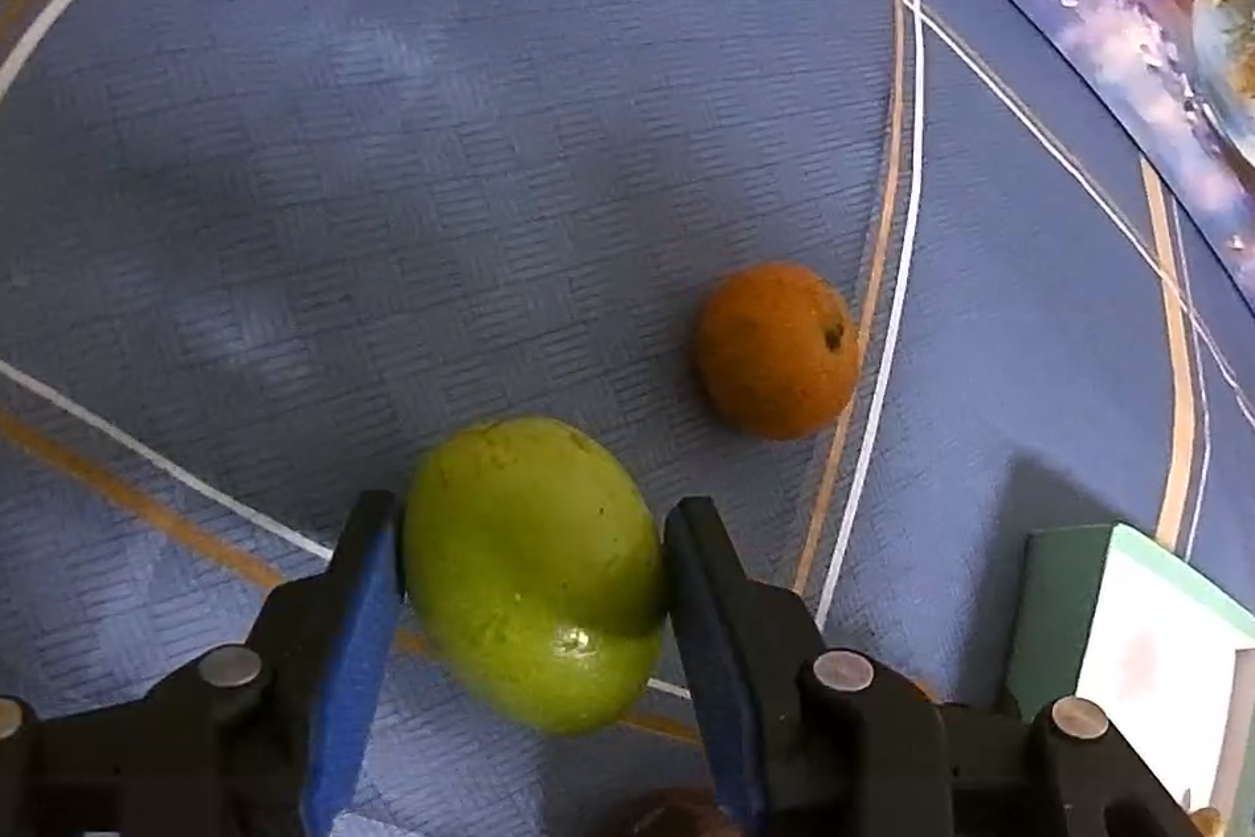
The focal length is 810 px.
Operator: Which side of the green fruit @ (530, 541), right or left as the camera sees it, would you poke so that it slides closer to the small round tan fruit @ (773, 331)?
Robot: left
Operator: If a laser pointer held at the green fruit @ (530, 541) put its dot on the small round tan fruit @ (773, 331), in which direction across the image was it shining, left or right?
Robot: right
Operator: A curtain is raised over the photo from its bottom edge. Which of the small round tan fruit @ (773, 331) or the green fruit @ (530, 541) gets covered first?
Robot: the green fruit
Operator: Suppose a laser rangefinder on the camera measures both. Which reflection returns later, the small round tan fruit @ (773, 331) or the green fruit @ (530, 541)?
Robot: the small round tan fruit
